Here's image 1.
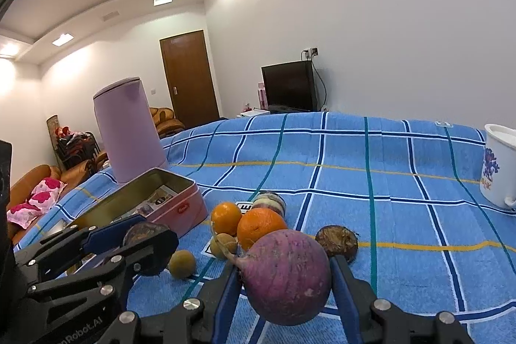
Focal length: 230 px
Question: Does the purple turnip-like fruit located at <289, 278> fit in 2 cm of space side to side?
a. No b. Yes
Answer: a.

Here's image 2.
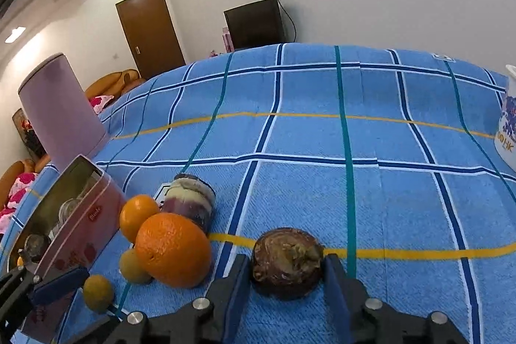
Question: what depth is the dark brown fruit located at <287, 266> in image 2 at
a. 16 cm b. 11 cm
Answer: b.

